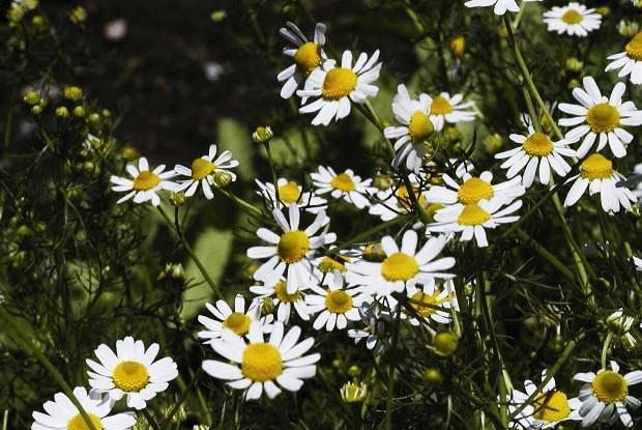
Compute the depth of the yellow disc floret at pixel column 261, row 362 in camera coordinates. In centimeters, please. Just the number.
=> 28.3
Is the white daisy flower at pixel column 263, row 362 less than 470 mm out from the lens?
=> Yes
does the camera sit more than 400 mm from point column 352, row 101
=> No
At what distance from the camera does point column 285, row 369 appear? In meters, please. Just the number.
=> 0.286
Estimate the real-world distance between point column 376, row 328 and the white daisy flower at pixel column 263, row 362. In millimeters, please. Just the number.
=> 42
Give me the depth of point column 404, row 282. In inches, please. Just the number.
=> 11.2
